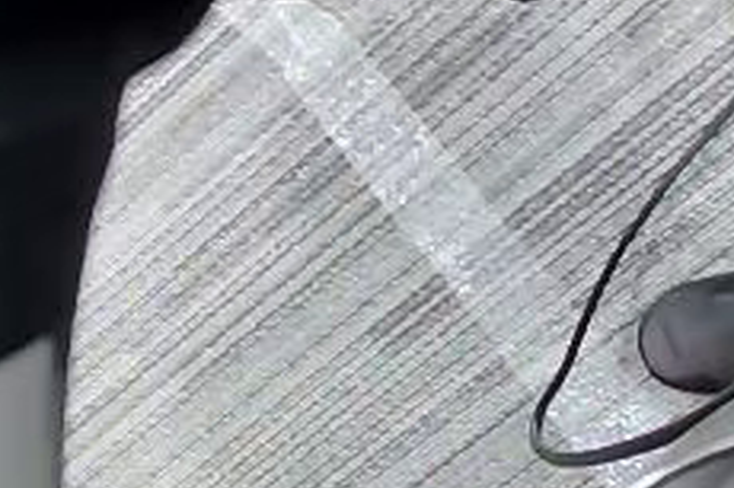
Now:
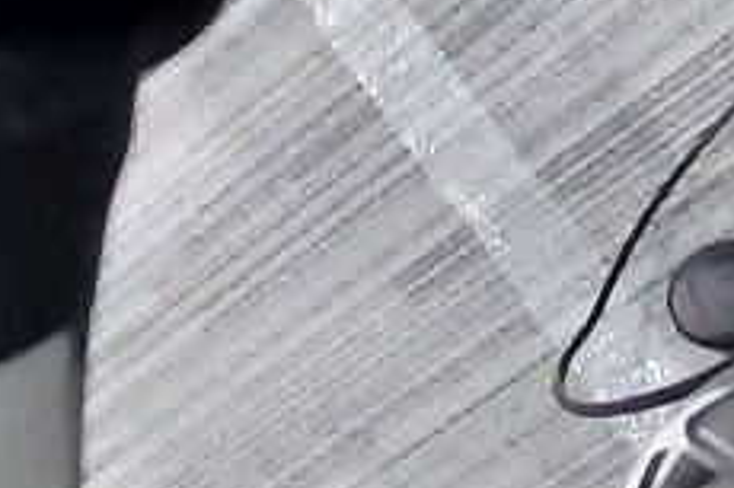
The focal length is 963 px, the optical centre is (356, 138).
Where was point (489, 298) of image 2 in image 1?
[464, 346]
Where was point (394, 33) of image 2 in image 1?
[362, 87]
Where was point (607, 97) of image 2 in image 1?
[571, 143]
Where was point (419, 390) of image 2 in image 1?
[398, 443]
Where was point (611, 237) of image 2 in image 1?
[580, 281]
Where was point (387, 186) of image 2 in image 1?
[360, 238]
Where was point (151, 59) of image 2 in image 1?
on the gripper
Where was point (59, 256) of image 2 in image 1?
on the gripper
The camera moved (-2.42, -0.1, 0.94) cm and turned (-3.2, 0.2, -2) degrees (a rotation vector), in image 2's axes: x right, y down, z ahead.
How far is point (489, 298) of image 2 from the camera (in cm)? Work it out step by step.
Same point in image 1: (464, 346)
Lens distortion: small
Corrected for the turn = (464, 346) rotated by (3.2, -0.2, 2) degrees = (453, 294)
Disparity in x = 453 - 489 = -36 px
Pixels from centre = 453 - 356 = 97 px
Depth = (focal length * move right - pixels from centre * move ahead) / disparity = (963 * (-2.42) - 97 * 0.94) / (-36) = (-2330.46 - 91.18) / (-36) = -2421.64 / (-36) = 67.3 cm
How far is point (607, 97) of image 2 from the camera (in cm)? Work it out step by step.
Same point in image 1: (571, 143)
Lens distortion: small
Corrected for the turn = (571, 143) rotated by (3.2, -0.2, 2) degrees = (568, 97)
Disparity in x = 568 - 607 = -39 px
Pixels from centre = 568 - 356 = 212 px
Depth = (focal length * move right - pixels from centre * move ahead) / disparity = (963 * (-2.42) - 212 * 0.94) / (-39) = (-2330.46 - 199.28) / (-39) = -2529.74 / (-39) = 64.9 cm
